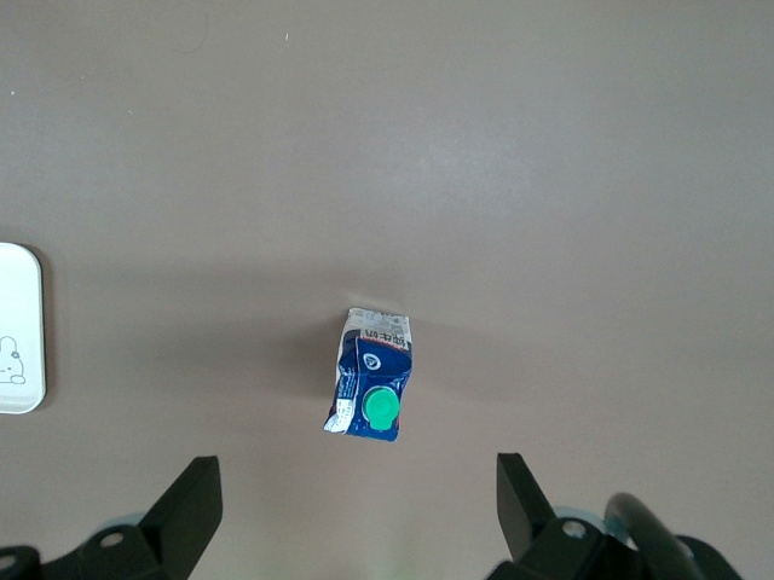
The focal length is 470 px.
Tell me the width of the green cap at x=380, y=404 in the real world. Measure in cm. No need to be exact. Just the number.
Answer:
3
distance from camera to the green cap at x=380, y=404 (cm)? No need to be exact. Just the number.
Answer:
41
